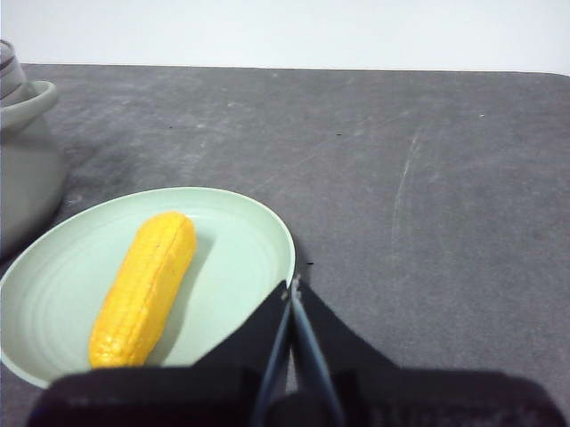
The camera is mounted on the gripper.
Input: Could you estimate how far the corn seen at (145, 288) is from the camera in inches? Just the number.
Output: 10
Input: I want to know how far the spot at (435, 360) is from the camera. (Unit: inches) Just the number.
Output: 10
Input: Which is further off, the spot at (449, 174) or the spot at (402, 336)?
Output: spot at (449, 174)
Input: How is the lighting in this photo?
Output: Bright and fairly even, with soft shadows.
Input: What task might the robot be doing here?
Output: It may be picking up the toy corn from the plate or have just placed it there.
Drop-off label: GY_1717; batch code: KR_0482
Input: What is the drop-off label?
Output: GY_1717
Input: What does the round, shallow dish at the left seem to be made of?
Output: It seems to be made of smooth plastic.
